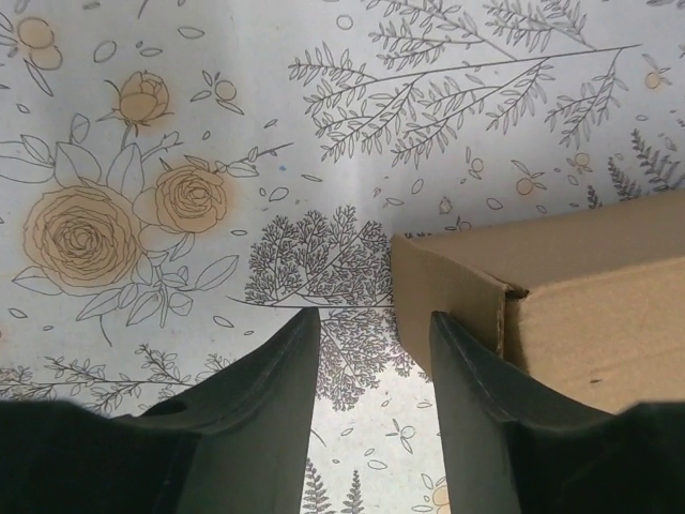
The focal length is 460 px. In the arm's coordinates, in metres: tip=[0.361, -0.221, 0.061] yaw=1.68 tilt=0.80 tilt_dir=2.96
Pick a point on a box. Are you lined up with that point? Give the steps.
Box: pixel (654, 297)
Spot straight below the gripper: (343, 291)
Gap right in the image ≈ 0.072 m
Gap up in the image ≈ 0.011 m
Image right, in the arm's axes = (cos(yaw), sin(yaw)) = (cos(1.68), sin(1.68)) = (-0.109, 0.994)
Image up, in the arm's axes = (-sin(yaw), cos(yaw)) = (-0.994, -0.109)
Move = gap right * image right + gap up * image up = 0.072 * (-0.109, 0.994) + 0.011 * (-0.994, -0.109) = (-0.019, 0.070) m
New position = tip + move = (0.361, -0.221) + (-0.019, 0.070) = (0.342, -0.151) m
Distance to move = sqrt((-0.019)^2 + 0.070^2) = 0.073 m
Lined up (within 0.02 m)? 0.073 >= 0.02, so no
